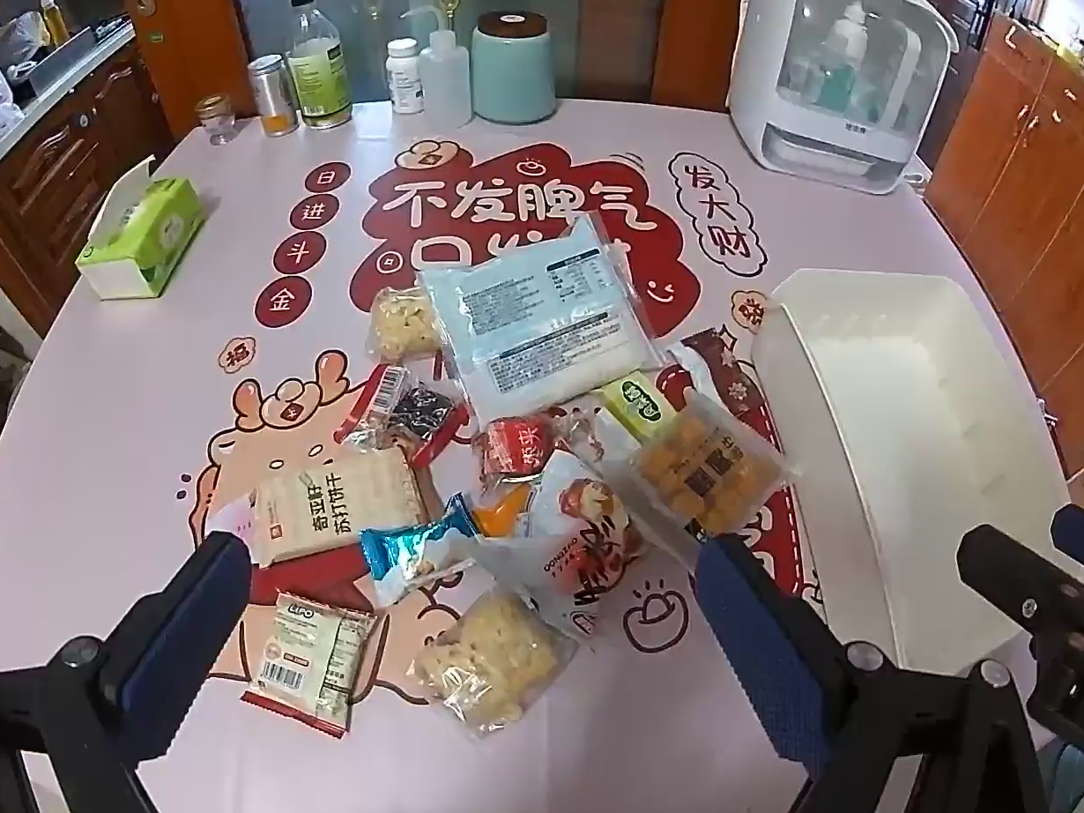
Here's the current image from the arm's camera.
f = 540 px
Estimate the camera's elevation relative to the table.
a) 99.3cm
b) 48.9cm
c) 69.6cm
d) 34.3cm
d

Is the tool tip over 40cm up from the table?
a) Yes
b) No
b

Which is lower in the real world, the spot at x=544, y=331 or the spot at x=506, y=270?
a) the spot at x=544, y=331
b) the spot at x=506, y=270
a

